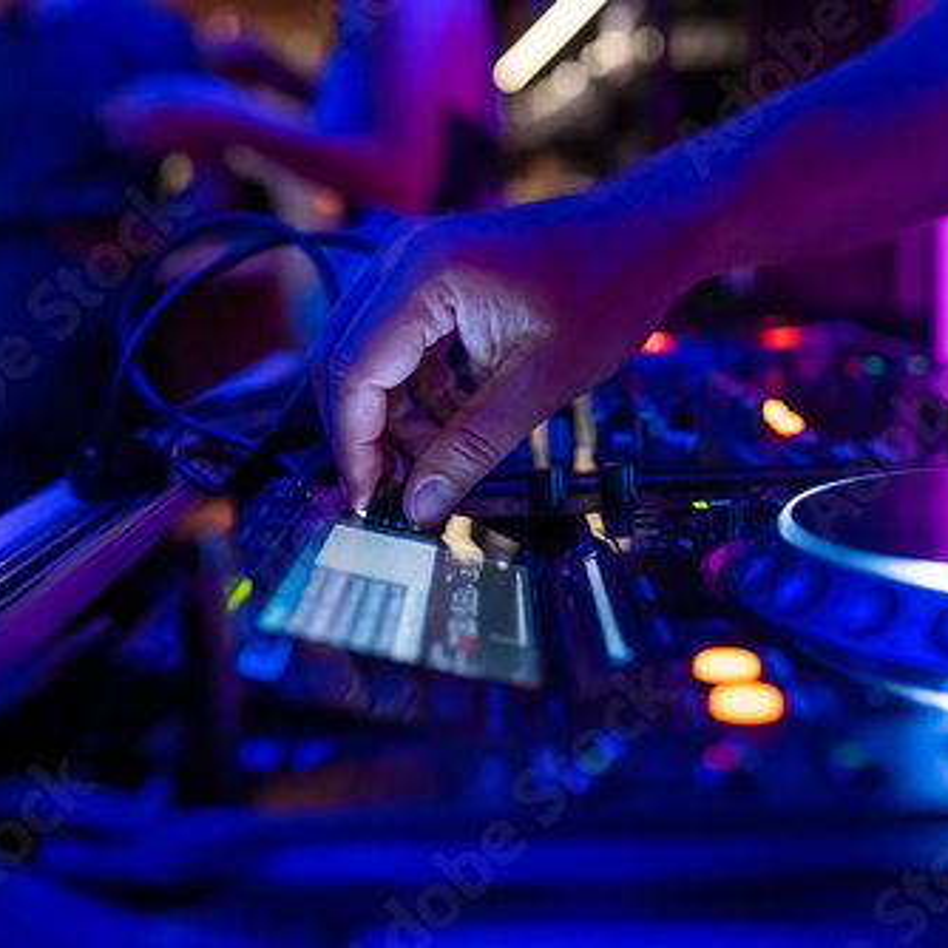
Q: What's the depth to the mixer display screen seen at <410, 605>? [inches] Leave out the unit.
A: 26
